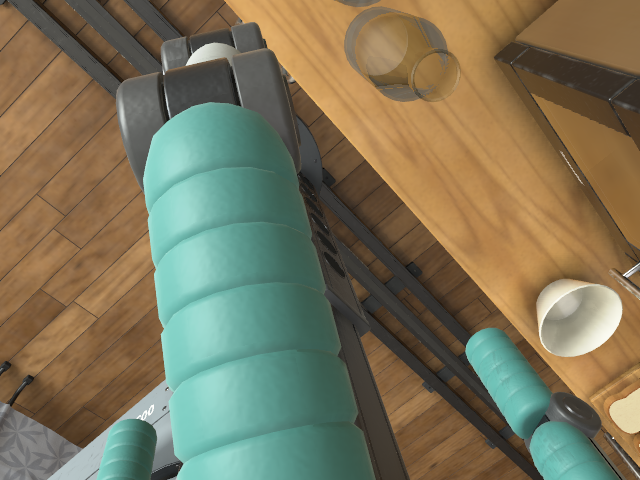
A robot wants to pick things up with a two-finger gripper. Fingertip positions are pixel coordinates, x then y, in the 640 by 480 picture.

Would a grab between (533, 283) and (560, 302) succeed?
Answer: Yes

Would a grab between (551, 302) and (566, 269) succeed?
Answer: No

